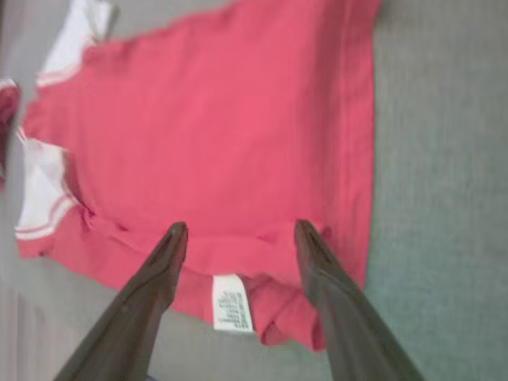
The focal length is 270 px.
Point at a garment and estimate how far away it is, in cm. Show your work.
Pixel: (214, 127)
Endpoints: (187, 313), (201, 13)
Span in pixels = √((201 - 187)² + (313 - 13)²) = 300 px
Physical span ≈ 22.9 cm
Depth = focal length · physical span / span in pixels = 270 · 22.9 / 300 = 20.6 cm
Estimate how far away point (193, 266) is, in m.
0.180
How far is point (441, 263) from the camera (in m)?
0.130
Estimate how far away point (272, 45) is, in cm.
16.4
